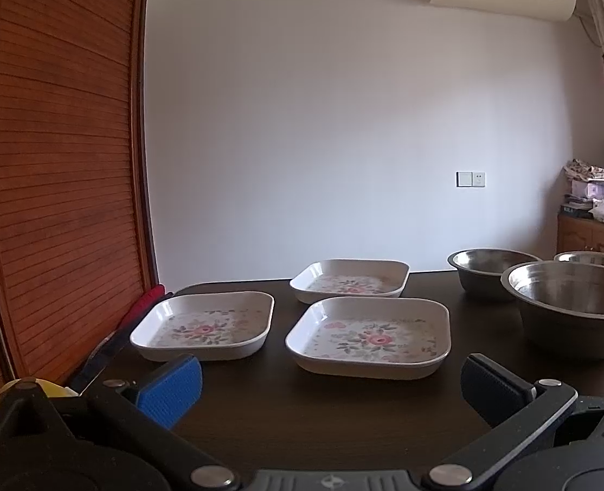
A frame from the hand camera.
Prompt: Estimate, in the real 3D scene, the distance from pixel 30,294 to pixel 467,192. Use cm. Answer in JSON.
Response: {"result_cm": 211}

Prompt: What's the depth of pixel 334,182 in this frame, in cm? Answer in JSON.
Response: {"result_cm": 225}

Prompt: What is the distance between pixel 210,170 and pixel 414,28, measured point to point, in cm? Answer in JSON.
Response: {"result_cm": 145}

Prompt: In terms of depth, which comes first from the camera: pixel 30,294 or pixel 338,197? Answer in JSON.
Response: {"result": "pixel 30,294"}

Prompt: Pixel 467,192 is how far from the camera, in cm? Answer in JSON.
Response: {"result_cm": 214}

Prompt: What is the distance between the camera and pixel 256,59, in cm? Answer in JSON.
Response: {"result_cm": 219}

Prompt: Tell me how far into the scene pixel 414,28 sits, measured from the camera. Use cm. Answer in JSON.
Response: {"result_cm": 203}

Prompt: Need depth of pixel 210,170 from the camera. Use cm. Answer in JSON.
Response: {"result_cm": 233}

